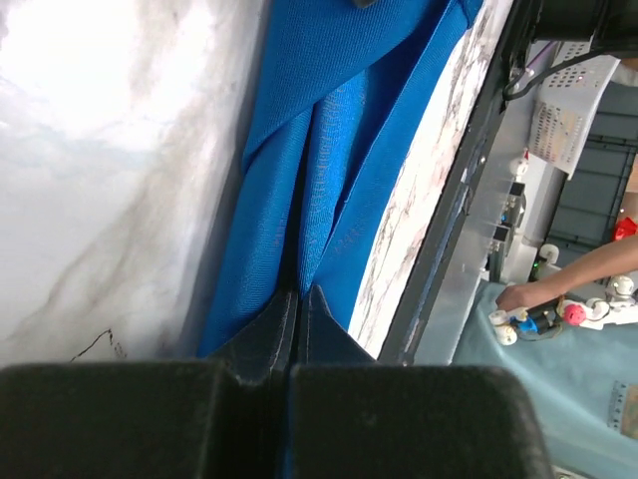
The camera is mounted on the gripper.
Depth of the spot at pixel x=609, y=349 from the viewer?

81.8 cm

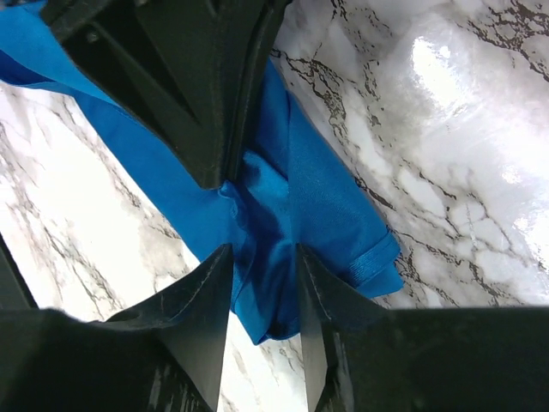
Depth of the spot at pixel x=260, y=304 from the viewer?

15.5 cm

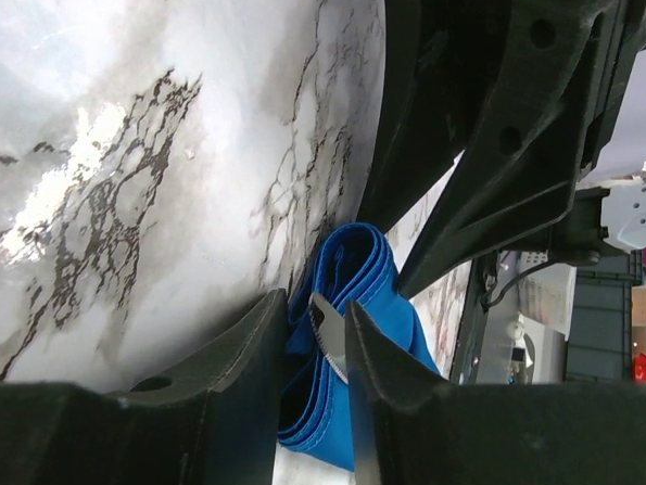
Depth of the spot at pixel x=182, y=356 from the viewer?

11.7 cm

